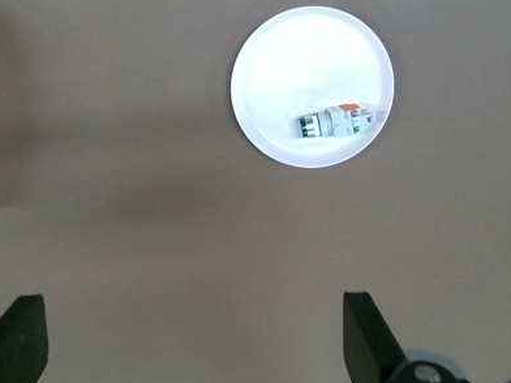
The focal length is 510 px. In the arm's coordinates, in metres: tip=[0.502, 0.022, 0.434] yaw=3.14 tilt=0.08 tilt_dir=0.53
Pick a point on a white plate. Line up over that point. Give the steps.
White plate: at (310, 59)
Where the gripper would land: (241, 112)
Offset right in the image ≈ 0.081 m
Offset up in the image ≈ 0.060 m
Image right, in the arm's axes = (cos(yaw), sin(yaw)) = (cos(3.14), sin(3.14)) = (-1.000, 0.002)
Image up, in the arm's axes = (-sin(yaw), cos(yaw)) = (-0.002, -1.000)
Move = offset right × image right + offset up × image up = 0.081 × (-1.000, 0.002) + 0.060 × (-0.002, -1.000) = (-0.081, -0.060) m
New position = tip + move = (0.502, 0.022) + (-0.081, -0.060) = (0.421, -0.038) m
Length of the move = √((-0.081)² + (-0.060)²) = 0.101 m
Lined up before moving (within 0.02 m)? 0.101 ≥ 0.02, so no
